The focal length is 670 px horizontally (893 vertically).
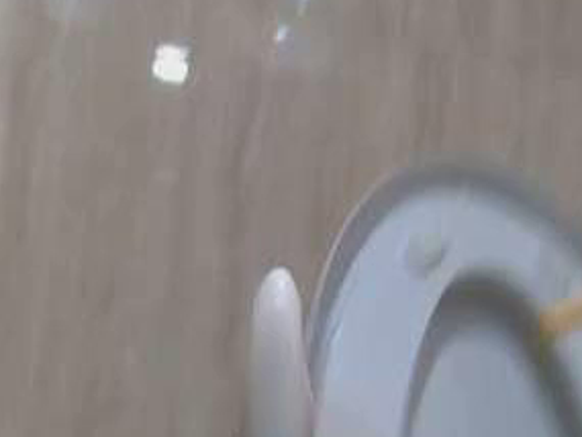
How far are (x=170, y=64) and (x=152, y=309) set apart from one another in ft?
0.82

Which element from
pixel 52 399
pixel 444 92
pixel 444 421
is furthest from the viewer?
pixel 444 92

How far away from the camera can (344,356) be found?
569 mm

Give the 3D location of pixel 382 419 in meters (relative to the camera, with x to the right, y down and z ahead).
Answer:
(0.075, 0.126, 0.549)

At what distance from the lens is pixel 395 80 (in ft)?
3.16

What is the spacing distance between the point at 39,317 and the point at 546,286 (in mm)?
587

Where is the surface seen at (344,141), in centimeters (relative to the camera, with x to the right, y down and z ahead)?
(7.0, -7.8, 93.0)

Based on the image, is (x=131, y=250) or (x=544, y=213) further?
(x=131, y=250)

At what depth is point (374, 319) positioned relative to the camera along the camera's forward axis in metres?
0.58

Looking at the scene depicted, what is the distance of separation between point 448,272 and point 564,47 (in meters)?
0.54

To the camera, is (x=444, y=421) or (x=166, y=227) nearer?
(x=444, y=421)

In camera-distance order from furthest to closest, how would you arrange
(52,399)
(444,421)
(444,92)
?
(444,92)
(52,399)
(444,421)

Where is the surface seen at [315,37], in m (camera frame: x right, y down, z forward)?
(0.031, -0.189, 0.949)

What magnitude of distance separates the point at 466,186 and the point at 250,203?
0.33 meters

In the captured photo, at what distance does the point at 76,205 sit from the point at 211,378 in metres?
0.24

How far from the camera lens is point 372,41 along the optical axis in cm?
96.7

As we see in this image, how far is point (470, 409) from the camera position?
0.62 m

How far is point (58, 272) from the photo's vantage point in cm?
82.7

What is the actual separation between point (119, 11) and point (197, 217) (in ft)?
0.77

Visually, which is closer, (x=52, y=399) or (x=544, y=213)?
(x=544, y=213)

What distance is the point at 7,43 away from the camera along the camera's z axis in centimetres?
86.0

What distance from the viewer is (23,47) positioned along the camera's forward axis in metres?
0.86

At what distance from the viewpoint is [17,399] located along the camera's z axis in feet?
2.61
